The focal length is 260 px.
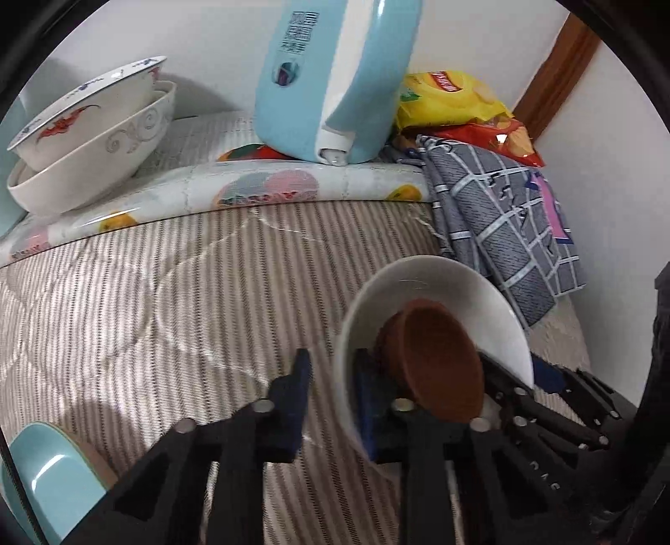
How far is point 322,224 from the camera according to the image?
198 millimetres

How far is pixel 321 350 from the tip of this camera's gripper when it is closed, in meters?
0.026

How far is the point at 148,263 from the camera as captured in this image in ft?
0.491

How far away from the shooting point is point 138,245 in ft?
0.501

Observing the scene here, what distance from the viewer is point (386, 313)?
0.133m

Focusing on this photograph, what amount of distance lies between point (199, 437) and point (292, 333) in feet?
0.317

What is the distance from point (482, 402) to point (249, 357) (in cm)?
13.6

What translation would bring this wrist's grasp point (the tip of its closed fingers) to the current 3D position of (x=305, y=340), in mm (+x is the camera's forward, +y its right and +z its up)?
(25, -15, 5)

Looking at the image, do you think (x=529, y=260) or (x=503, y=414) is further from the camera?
(x=529, y=260)

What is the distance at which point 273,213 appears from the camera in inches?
7.56

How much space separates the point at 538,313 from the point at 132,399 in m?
0.291

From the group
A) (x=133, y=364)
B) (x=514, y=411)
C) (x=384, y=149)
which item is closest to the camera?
(x=514, y=411)

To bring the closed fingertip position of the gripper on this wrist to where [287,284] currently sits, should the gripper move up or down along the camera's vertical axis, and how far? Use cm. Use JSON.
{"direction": "up", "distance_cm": 4.0}

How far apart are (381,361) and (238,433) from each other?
69mm

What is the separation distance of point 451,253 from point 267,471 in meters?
0.219

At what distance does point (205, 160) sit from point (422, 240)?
0.218 meters

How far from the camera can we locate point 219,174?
0.544 feet

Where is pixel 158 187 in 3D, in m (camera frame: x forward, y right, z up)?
(0.151, -0.129, 0.078)

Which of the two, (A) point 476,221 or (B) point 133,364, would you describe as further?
(A) point 476,221

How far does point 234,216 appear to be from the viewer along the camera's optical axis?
0.599 feet

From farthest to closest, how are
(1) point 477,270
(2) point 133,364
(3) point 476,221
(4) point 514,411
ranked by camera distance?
(1) point 477,270
(3) point 476,221
(2) point 133,364
(4) point 514,411

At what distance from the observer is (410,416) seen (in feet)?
0.235

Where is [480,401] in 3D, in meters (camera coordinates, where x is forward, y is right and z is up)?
(0.114, 0.082, -0.060)

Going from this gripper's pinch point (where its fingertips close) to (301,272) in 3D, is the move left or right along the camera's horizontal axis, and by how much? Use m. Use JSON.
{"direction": "left", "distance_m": 0.020}

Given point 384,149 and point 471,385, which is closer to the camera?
point 471,385

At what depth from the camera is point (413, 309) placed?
0.119 meters

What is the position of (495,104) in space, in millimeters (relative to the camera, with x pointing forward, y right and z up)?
(215, 213, 242)
